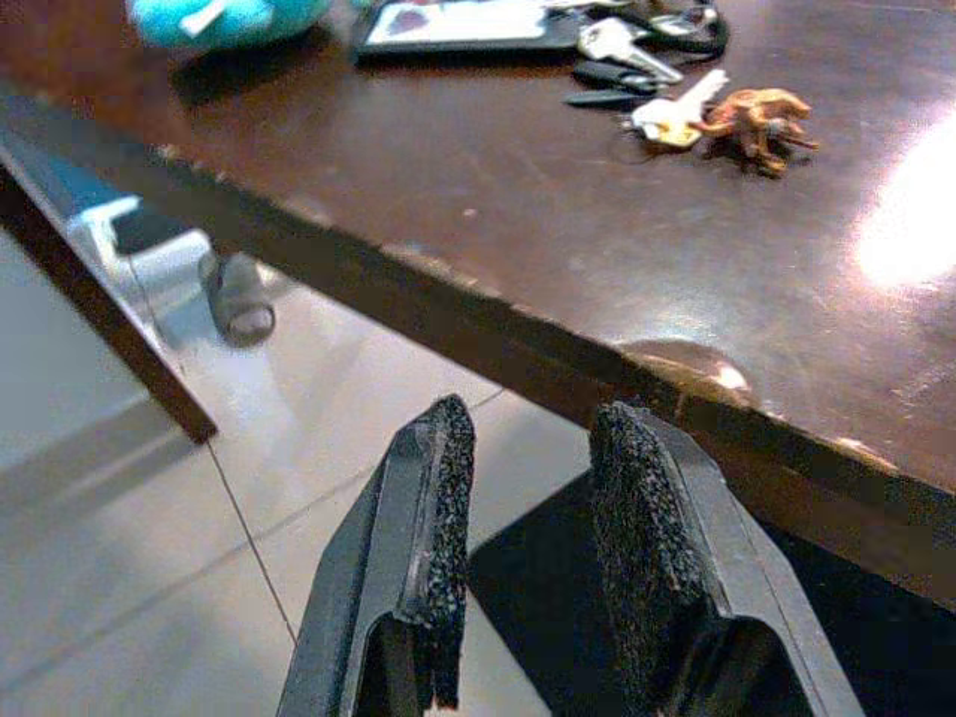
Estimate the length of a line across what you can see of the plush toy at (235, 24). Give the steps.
True size ≈ 7.5 cm
Edge pixels: (135, 24), (311, 24)
Size in the image = 311 - 135 = 176 px
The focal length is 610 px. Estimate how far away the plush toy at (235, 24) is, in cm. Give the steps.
Depth = focal length · true size / size in the image = 610 · 7.5 / 176 = 26.0 cm
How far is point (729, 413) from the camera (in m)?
0.149
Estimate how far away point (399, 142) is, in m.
0.231
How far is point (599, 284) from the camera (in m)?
0.175
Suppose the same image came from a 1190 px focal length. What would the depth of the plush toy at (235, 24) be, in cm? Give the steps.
Depth = focal length · true size / size in the image = 1190 · 7.5 / 176 = 50.7 cm
